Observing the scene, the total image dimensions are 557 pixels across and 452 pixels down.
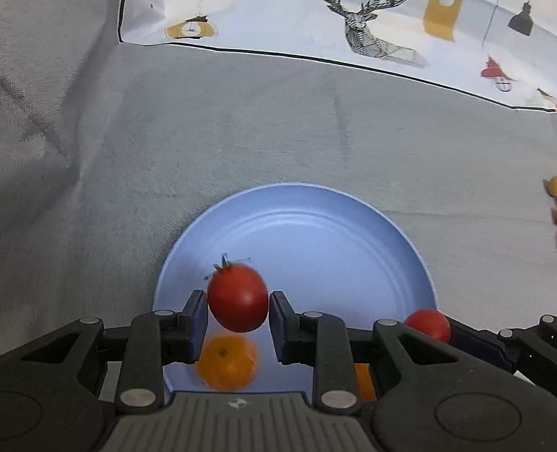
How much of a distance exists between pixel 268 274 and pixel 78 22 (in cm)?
24.8

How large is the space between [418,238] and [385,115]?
0.145m

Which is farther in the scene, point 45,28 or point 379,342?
point 45,28

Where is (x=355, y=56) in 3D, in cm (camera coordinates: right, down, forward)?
(10.3, -21.4, 39.0)

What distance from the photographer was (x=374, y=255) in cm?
25.0

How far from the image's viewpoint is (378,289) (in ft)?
0.786

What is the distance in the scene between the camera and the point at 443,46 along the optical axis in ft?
1.444

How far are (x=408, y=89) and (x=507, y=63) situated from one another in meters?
0.278

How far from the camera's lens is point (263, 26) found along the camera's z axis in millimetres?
387

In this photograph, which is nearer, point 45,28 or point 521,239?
point 45,28

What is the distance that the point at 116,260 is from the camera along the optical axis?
0.738 feet

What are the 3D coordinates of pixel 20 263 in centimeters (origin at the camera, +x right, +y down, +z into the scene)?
(-16.8, 2.6, 17.7)

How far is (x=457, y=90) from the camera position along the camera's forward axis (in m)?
0.400

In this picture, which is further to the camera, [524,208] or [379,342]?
[524,208]

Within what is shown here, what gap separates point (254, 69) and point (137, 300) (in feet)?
0.879

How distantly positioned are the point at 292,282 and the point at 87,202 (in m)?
0.172

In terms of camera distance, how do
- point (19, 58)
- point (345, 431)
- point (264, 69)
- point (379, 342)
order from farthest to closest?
1. point (264, 69)
2. point (19, 58)
3. point (379, 342)
4. point (345, 431)

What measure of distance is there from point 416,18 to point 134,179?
481 mm

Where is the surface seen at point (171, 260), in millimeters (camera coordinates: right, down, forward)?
(-66, 22, 205)

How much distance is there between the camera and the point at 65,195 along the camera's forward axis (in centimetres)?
23.1

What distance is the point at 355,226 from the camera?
10.01 inches

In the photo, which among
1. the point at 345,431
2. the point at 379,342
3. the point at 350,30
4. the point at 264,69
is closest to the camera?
the point at 345,431

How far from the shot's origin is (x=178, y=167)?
0.893ft
